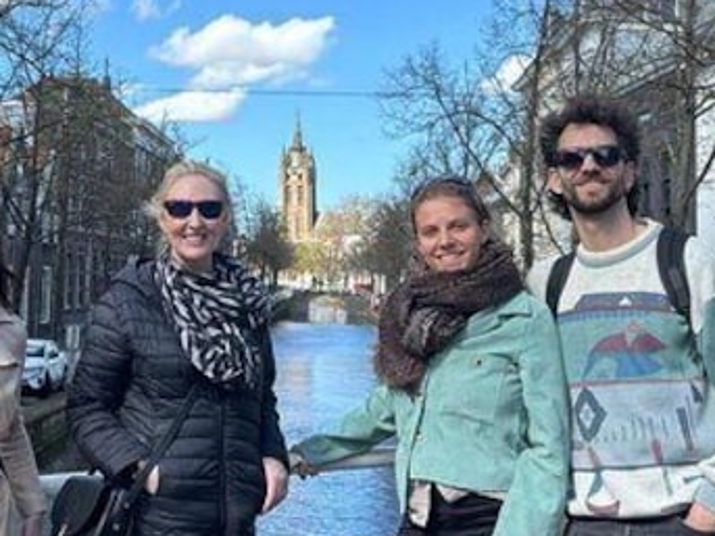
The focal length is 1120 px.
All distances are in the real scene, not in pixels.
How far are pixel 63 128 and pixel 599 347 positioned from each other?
2299 centimetres

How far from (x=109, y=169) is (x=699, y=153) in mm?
16954

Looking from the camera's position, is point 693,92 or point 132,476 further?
point 693,92

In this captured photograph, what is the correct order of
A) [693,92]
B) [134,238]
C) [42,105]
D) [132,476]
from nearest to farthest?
[132,476]
[693,92]
[42,105]
[134,238]

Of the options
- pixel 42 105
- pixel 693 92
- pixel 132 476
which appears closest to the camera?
pixel 132 476

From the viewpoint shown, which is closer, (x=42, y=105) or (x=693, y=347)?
(x=693, y=347)

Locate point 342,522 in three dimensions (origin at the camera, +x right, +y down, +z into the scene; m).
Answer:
(-0.23, 3.42, 15.29)

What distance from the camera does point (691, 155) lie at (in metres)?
16.3

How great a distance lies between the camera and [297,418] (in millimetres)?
25926

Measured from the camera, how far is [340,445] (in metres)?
3.30

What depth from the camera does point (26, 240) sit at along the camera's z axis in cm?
2638

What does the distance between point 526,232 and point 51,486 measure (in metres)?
19.5

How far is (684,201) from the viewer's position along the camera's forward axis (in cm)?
1656

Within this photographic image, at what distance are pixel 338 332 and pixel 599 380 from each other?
75.1 m

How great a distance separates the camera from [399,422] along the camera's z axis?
302cm

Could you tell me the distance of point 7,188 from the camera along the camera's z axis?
25684 millimetres

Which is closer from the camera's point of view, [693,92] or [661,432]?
[661,432]

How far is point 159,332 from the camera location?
9.39 ft

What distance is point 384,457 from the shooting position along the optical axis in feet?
11.8

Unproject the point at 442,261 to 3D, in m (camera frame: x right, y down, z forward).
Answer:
(0.21, -0.02, 2.94)

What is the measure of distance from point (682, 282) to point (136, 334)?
53.0 inches

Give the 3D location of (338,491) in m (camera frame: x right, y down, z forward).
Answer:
(-0.34, 3.57, 18.16)

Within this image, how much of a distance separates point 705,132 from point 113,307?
22.6 m
